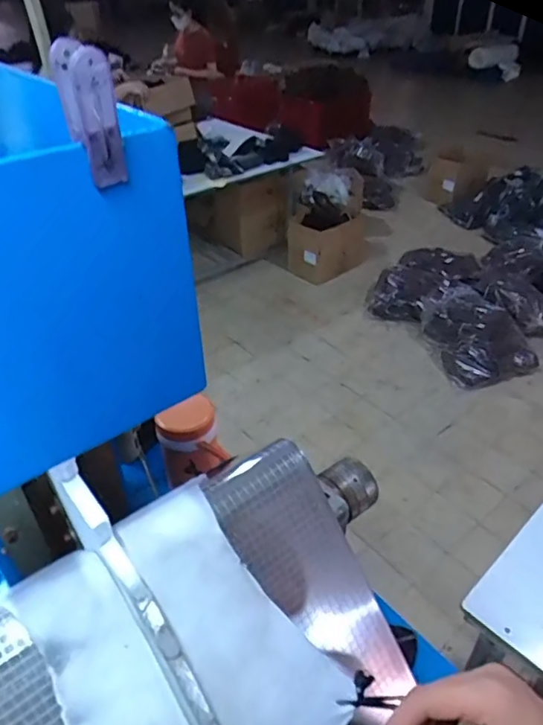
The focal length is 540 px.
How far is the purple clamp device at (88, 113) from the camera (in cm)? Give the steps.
Opposite edges: (70, 37), (114, 185)
Actual size ≈ 7.8 cm
Apparent size = √((114 - 70)² + (185 - 37)²) = 154 px
Distance = focal length · actual size / apparent size = 540 · 7.8 / 154 = 27.4 cm
